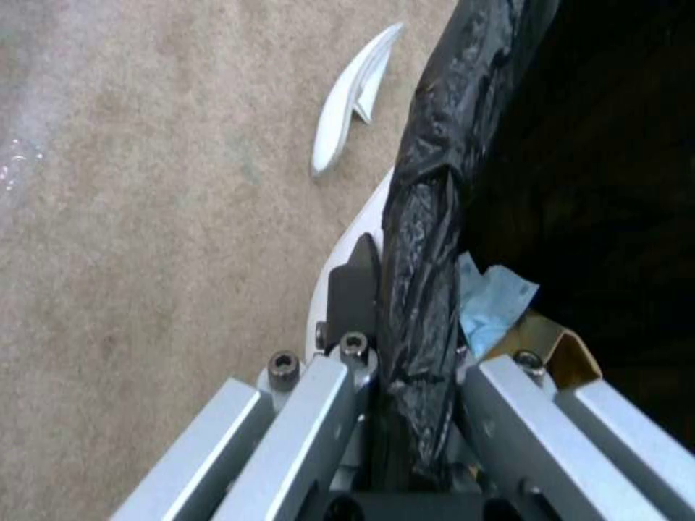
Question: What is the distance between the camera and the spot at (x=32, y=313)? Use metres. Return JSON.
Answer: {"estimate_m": 0.343}

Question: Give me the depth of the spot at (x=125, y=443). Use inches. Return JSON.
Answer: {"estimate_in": 13.0}

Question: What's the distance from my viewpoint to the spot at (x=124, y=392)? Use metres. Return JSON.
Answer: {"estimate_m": 0.346}

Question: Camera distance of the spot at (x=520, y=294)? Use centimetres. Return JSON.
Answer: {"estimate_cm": 23.5}

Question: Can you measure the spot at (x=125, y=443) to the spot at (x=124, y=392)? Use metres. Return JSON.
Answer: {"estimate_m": 0.037}

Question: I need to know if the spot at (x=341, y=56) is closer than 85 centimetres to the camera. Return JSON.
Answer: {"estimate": true}

